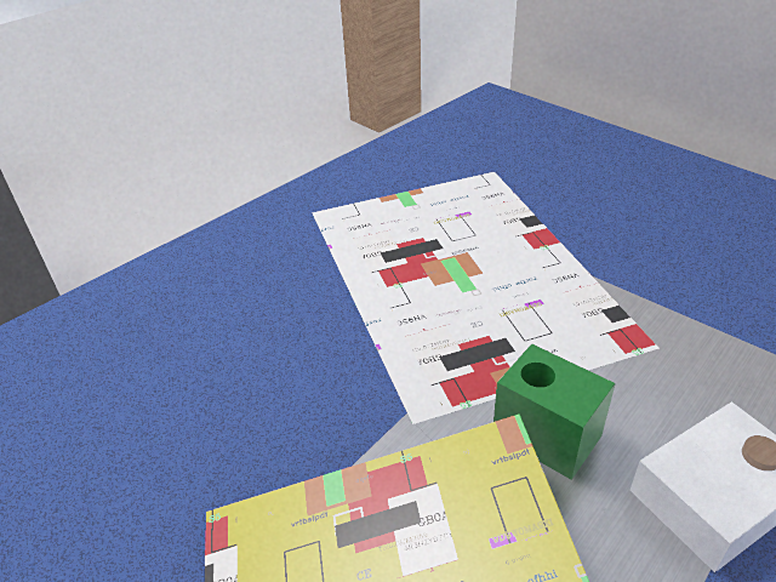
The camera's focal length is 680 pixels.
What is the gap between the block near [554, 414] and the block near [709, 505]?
3.4 centimeters.
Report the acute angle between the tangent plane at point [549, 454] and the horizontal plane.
90 deg.
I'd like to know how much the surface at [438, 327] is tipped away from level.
0 deg.
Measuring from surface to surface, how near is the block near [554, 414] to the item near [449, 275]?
0.5 centimeters.
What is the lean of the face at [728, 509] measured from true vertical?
90 deg.
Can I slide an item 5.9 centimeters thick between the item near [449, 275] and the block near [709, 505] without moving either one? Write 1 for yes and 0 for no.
1
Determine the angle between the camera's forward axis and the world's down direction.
50 deg.
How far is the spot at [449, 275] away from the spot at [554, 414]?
22.0 centimeters.
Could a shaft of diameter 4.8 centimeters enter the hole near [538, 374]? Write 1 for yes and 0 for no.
0
